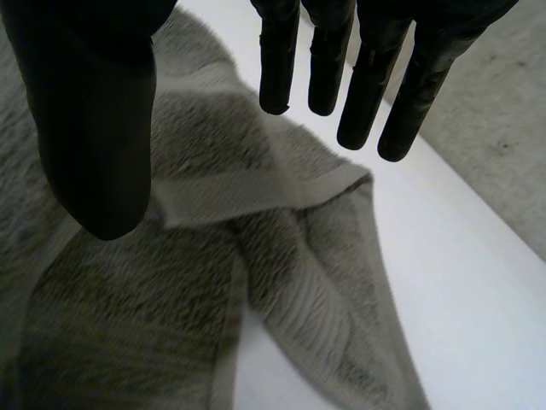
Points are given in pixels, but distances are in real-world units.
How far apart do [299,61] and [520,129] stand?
1.136 feet

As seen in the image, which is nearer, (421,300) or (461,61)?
(421,300)

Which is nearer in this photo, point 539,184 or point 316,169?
point 316,169

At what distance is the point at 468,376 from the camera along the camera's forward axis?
0.745 ft

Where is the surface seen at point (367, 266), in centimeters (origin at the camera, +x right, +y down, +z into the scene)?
(6.5, 4.2, 22.3)

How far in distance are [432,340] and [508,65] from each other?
46.3cm

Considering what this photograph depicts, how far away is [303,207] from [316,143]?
72 mm

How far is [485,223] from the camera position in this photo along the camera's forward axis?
47.0 centimetres

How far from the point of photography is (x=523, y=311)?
340 millimetres

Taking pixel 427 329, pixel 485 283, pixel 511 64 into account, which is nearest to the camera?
pixel 427 329

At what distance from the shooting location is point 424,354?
0.737 ft

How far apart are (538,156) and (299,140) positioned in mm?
440

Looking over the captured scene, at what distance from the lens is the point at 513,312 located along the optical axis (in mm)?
327

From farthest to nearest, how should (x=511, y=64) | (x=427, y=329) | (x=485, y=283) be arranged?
(x=511, y=64) → (x=485, y=283) → (x=427, y=329)

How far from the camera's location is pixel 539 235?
1.660 ft

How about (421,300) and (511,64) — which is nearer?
(421,300)

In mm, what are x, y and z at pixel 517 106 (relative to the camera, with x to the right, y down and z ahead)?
(369, -143, 496)

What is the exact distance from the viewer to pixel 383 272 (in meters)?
0.231

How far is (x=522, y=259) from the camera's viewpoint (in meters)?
0.454

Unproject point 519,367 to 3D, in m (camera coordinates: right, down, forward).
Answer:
(0.198, 0.131, 0.264)

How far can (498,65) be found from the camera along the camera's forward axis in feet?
1.647

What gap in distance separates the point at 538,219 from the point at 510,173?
3.08 inches
